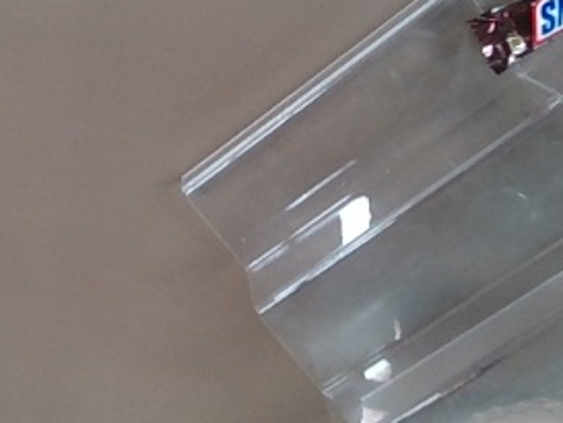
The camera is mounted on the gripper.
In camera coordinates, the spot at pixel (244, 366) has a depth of 65 centimeters.
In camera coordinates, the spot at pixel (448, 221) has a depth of 63 centimeters.
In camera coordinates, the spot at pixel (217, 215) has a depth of 60 centimeters.
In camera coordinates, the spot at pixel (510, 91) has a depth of 59 centimeters.
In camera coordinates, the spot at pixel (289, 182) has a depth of 60 centimeters.
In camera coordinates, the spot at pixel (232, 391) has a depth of 66 centimeters.
